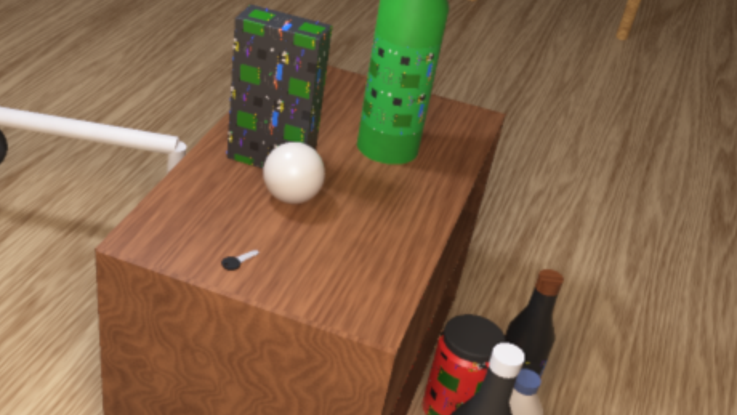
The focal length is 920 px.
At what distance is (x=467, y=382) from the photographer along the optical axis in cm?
114.6

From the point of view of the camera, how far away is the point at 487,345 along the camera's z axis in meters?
1.142

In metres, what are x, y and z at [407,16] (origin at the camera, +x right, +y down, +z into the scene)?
(0.041, -0.202, 0.997)

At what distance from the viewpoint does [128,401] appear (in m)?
1.007

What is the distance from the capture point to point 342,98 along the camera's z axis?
121.7 cm

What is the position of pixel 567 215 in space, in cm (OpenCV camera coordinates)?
(35.0, 1.5, 166.1)

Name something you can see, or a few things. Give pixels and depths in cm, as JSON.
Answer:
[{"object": "bottle", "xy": [407, 44], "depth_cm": 101.4}, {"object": "jar", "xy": [459, 364], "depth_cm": 113.5}]

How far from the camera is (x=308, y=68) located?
38.15 inches

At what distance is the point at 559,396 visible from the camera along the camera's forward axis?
50.81 inches

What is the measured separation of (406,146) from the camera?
1.094m

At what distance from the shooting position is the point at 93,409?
114.2cm

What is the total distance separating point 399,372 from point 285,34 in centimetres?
39.6
